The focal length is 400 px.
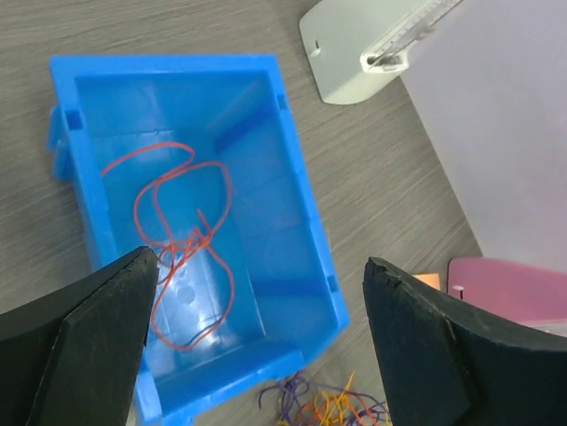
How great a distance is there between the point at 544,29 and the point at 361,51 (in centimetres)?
22.4

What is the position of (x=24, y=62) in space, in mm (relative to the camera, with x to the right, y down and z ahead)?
(-201, -117, 301)

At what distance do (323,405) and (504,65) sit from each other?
0.45 meters

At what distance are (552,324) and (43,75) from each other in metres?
0.54

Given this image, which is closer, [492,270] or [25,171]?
[25,171]

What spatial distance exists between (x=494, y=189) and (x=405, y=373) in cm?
55.3

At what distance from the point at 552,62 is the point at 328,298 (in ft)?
1.33

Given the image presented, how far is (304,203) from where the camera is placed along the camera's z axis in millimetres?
286

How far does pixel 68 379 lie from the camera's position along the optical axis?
0.267 ft

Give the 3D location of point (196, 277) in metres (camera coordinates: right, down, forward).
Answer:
(-0.075, 0.055, 0.345)

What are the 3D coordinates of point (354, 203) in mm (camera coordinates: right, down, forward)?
(80, -11, 466)

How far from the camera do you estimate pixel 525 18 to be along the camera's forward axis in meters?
0.47

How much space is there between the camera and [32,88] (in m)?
0.30

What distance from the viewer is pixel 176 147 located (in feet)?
1.16

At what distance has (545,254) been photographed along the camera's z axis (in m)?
0.57

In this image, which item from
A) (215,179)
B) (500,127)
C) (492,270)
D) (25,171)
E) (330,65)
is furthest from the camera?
(500,127)

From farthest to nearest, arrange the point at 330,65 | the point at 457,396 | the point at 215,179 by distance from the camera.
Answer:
the point at 330,65
the point at 215,179
the point at 457,396

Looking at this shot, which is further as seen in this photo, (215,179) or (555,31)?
(555,31)

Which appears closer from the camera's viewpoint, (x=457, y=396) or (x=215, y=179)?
(x=457, y=396)

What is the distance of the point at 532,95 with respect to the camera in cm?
50.0

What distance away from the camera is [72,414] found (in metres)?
0.08

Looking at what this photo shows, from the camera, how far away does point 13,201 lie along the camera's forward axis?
283 millimetres

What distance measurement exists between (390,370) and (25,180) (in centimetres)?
29.0
